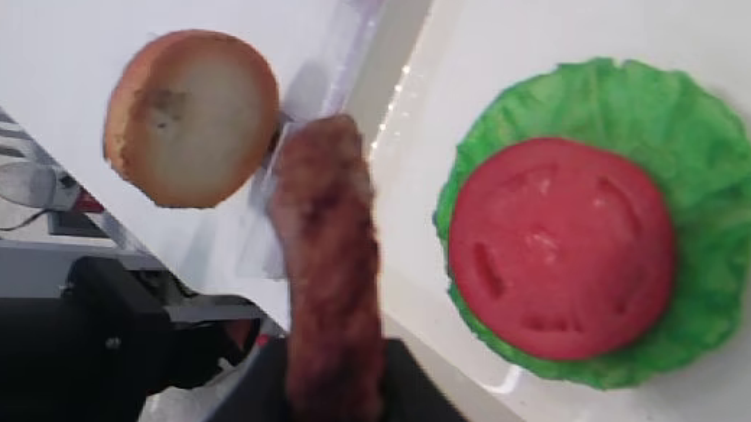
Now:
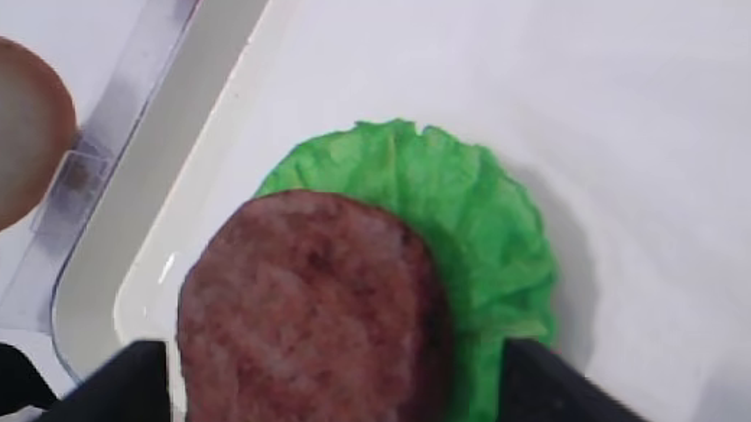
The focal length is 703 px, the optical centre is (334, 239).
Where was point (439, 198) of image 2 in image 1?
[643, 119]
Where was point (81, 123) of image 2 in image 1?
[281, 101]
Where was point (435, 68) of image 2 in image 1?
[619, 11]
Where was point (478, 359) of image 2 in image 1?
[695, 246]
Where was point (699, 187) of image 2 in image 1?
out of view
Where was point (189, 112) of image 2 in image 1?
[386, 78]
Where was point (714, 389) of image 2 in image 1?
out of view
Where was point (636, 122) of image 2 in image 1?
out of view
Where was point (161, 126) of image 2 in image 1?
[364, 93]
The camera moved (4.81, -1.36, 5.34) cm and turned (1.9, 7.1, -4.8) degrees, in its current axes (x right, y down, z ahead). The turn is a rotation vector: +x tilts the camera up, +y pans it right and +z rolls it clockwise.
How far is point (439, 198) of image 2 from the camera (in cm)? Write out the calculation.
Same point in image 1: (643, 119)
Lens distortion: small
Corrected for the turn = (643, 119) rotated by (-1.9, -7.1, 4.8) degrees = (550, 169)
Shift in x = 550 - 439 = 111 px
Pixels from centre = 550 - 334 = 216 px
Depth = (focal length * move right - pixels from centre * move ahead) / shift = (703 * 4.81 - 216 * 5.34) / 111 = (3381.43 - 1153.44) / 111 = 2227.99 / 111 = 20.1 cm
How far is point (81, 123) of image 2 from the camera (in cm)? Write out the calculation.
Same point in image 1: (281, 101)
Lens distortion: small
Corrected for the turn = (281, 101) rotated by (-1.9, -7.1, 4.8) degrees = (204, 115)
Shift in x = 204 - 81 = 123 px
Pixels from centre = 204 - 334 = -130 px
Depth = (focal length * move right - pixels from centre * move ahead) / shift = (703 * 4.81 - (-130) * 5.34) / 123 = (3381.43 - (-694.2)) / 123 = 4075.63 / 123 = 33.1 cm
